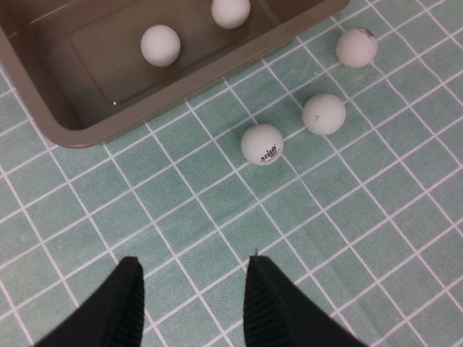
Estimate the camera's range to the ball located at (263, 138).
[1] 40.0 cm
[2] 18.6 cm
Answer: 1
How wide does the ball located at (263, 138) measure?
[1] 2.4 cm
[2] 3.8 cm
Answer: 2
